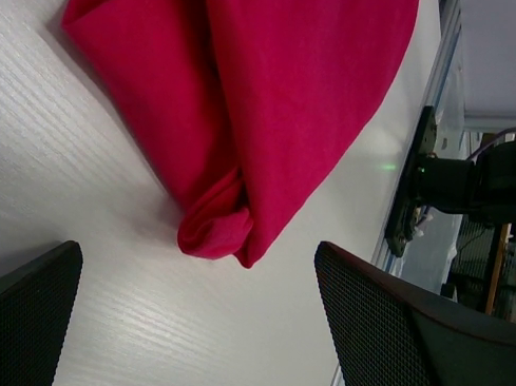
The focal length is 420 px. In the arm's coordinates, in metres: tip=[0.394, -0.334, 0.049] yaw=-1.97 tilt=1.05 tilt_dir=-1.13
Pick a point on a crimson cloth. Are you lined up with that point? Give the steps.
Crimson cloth: at (247, 59)
Where the gripper would land if lowered vertically: (131, 233)
Error right in the picture ~ 0.027 m
Error up in the picture ~ 0.069 m
Picture right, in the arm's axes = (cos(yaw), sin(yaw)) = (cos(-1.97), sin(-1.97)) = (-0.389, -0.921)
Picture up, in the arm's axes = (-sin(yaw), cos(yaw)) = (0.921, -0.389)
Move = error right * picture right + error up * picture up = 0.027 * (-0.389, -0.921) + 0.069 * (0.921, -0.389) = (0.053, -0.052) m
Goal = tip + move = (0.394, -0.334) + (0.053, -0.052) = (0.447, -0.386) m
Length of the move = sqrt(0.053**2 + (-0.052)**2) = 0.074 m
Lined up (within 0.02 m)? 0.074 >= 0.02, so no
